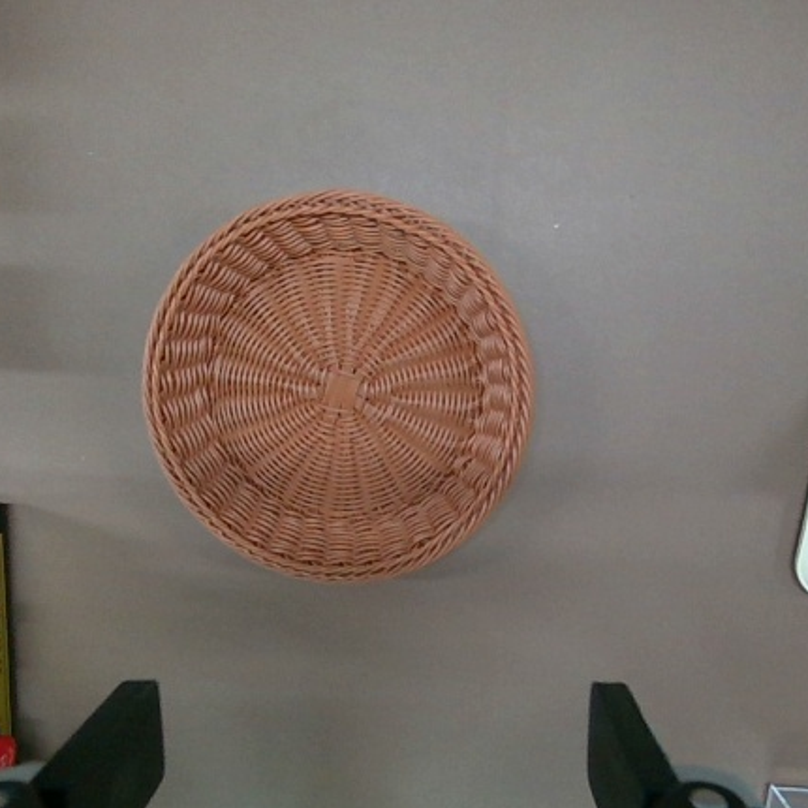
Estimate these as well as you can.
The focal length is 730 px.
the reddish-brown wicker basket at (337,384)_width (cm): 29.0
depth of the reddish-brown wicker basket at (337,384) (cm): 59.3
